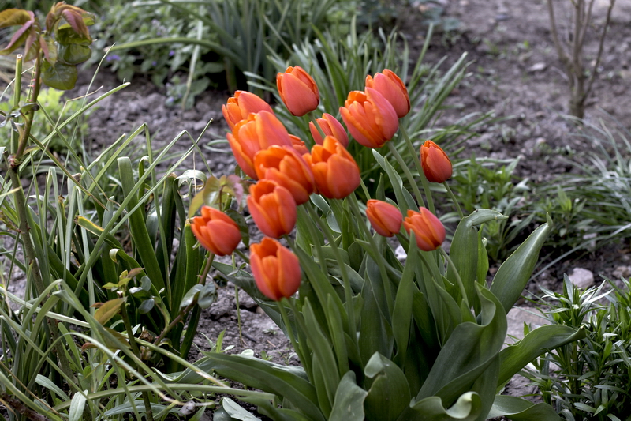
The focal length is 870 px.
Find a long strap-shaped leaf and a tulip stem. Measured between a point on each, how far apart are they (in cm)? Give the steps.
Long strap-shaped leaf: at (263, 378), depth ≈ 98.1 cm
Tulip stem: at (341, 266), depth ≈ 94.2 cm
Difference in the image plane ≈ 15.6 cm
Depth difference = 98.1 − 94.2 = 3.9 cm
Total distance = √(difference in the image plane² + depth difference²) = √(15.6² + 3.9²) = 16.1 cm
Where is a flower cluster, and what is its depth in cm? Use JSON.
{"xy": [313, 170], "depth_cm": 89.5}
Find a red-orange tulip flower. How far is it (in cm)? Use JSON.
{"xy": [255, 138], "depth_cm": 90.8}
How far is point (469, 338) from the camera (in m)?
0.991
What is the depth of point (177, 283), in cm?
128.5
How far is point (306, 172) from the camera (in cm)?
87.3
